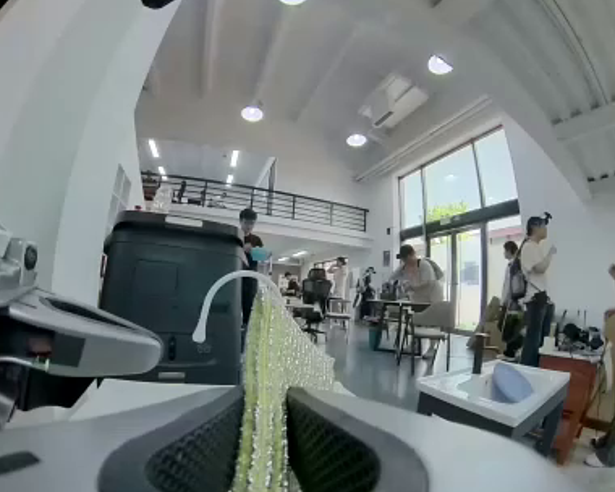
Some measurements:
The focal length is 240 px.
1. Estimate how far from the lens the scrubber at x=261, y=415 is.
Approximately 0.08 m
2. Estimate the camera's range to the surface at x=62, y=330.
Approximately 0.08 m
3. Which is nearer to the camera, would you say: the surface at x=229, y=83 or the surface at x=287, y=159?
The surface at x=229, y=83
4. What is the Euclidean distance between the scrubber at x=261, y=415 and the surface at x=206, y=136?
Approximately 6.28 m
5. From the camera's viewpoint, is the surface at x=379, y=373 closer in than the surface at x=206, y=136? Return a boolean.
True
